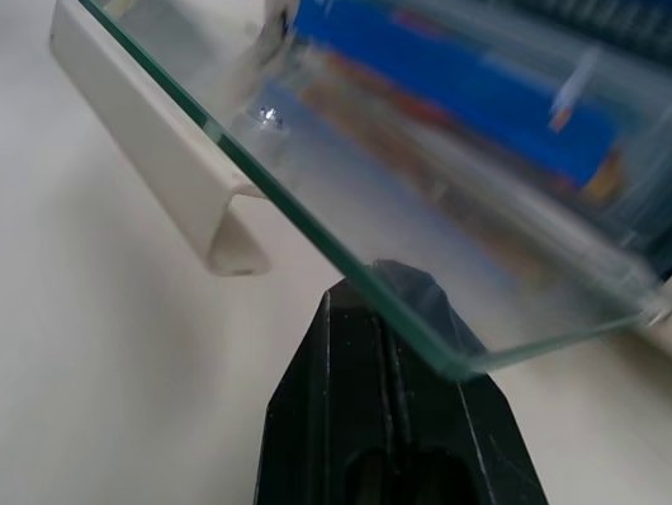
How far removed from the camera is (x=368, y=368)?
2.56 inches

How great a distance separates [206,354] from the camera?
163 millimetres

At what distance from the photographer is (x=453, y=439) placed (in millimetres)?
59

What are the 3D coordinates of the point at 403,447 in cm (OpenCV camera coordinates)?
(0.8, 2.3, 5.9)

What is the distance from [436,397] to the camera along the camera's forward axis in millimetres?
62

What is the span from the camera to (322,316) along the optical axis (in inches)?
2.84

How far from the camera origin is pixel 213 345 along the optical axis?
0.165 metres

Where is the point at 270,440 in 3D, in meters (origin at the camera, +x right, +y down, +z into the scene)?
(-0.008, 0.022, 0.059)

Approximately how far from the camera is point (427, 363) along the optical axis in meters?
0.065

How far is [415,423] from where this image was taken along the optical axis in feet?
0.196

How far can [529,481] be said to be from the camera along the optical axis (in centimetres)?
5.7
